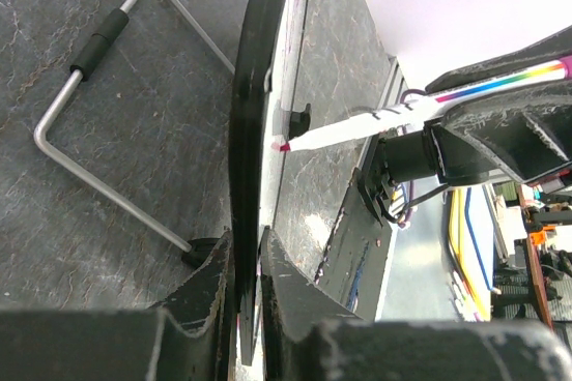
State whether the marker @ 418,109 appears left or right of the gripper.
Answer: right
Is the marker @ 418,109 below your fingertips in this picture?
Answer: no
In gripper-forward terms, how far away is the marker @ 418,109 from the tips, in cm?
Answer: 5.6
